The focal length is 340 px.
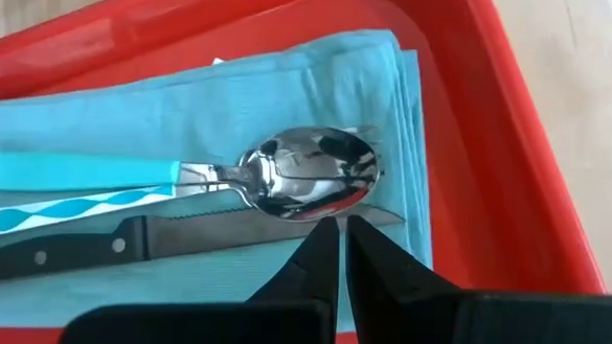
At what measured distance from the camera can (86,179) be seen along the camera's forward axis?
157 mm

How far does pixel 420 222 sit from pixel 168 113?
0.414 feet

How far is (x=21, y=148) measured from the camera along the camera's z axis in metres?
0.17

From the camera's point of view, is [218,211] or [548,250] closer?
[548,250]

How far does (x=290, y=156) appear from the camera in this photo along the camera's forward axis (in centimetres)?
14.1

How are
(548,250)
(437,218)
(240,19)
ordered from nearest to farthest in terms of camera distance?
1. (548,250)
2. (437,218)
3. (240,19)

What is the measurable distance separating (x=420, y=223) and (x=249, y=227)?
0.07 metres

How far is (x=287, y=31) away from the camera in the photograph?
0.17 meters

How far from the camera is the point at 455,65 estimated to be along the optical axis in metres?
0.15

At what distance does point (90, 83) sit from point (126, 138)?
45mm

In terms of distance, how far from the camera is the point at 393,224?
0.443 feet

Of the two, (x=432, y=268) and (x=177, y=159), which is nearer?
(x=432, y=268)

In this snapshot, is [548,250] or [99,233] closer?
[548,250]

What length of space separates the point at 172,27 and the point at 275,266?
12.9 centimetres

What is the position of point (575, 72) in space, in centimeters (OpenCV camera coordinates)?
(11.5, -4.3, 14.4)

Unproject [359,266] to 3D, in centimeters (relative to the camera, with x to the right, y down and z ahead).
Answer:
(1.2, 2.2, 7.9)

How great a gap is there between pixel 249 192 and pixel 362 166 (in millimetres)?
48

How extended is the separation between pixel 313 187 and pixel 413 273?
75 mm

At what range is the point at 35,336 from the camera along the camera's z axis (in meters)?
0.17

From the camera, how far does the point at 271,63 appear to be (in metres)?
0.15

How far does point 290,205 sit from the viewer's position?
0.457ft

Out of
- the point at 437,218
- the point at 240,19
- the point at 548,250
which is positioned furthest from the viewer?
the point at 240,19

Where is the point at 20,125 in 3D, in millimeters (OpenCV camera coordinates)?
(-151, -24, 176)
